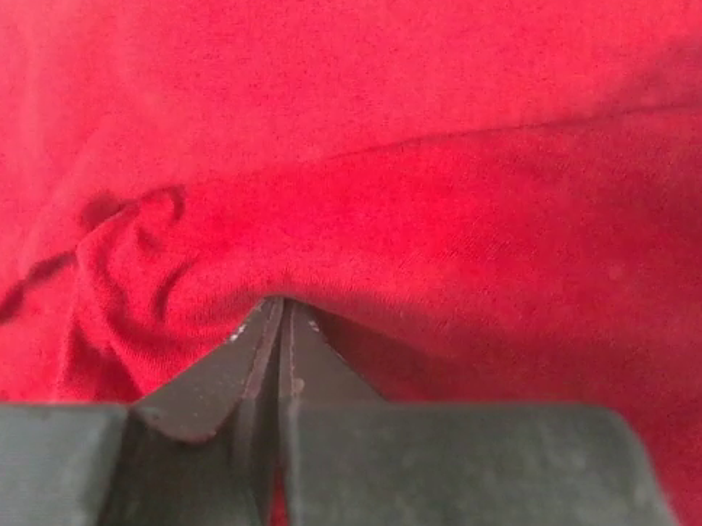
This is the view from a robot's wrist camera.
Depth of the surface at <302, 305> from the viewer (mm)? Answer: 138 mm
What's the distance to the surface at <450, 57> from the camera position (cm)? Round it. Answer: 12 cm
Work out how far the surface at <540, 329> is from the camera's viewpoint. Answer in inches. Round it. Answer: 5 in
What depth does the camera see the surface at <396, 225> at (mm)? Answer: 130 mm
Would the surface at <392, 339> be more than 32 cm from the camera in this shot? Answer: no
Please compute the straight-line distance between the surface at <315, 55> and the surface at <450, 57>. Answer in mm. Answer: 33 mm
